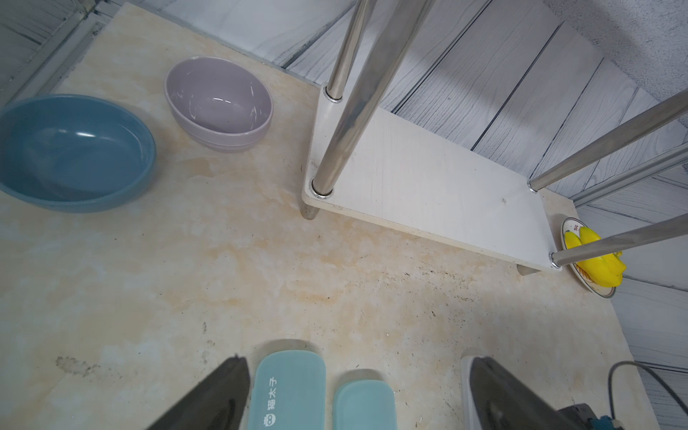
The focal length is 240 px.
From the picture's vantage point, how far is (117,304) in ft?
0.727

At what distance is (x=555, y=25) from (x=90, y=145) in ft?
2.127

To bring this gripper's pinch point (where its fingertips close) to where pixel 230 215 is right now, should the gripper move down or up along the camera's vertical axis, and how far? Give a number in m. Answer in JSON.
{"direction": "up", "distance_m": 0.064}

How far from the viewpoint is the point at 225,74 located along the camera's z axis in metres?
0.302

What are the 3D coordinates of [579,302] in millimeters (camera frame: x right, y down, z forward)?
(470, 144, 499)

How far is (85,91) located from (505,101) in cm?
65.9

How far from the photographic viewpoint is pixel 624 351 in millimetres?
505

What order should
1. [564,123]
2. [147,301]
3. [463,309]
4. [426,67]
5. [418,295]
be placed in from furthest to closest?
1. [564,123]
2. [426,67]
3. [463,309]
4. [418,295]
5. [147,301]

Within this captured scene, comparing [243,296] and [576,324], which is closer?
[243,296]

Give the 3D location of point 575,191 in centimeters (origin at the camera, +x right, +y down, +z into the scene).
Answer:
(64.5, -10.1, 69.8)

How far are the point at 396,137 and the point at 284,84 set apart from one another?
19.6 centimetres

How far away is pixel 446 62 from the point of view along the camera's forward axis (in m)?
0.432

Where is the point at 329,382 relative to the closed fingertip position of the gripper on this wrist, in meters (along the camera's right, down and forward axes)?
(-0.026, 0.110, 0.173)

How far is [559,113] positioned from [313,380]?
26.26 inches

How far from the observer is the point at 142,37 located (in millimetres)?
319

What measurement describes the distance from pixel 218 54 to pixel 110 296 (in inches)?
12.79

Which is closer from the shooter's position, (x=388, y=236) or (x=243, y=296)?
(x=243, y=296)

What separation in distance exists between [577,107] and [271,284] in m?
0.675

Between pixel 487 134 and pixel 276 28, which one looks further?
pixel 487 134

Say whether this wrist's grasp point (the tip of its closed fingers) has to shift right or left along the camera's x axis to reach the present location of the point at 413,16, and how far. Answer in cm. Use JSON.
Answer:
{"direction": "right", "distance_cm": 3.4}

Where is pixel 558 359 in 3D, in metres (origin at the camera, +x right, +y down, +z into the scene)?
(0.360, 0.214, 0.420)

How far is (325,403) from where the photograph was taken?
25.9 cm

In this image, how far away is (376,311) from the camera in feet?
1.043

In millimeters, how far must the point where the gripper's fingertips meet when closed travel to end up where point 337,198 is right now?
202

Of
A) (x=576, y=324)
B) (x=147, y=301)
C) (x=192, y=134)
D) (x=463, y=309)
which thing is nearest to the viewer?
(x=147, y=301)

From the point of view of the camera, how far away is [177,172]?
28.0cm

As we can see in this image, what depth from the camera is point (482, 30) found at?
0.392 metres
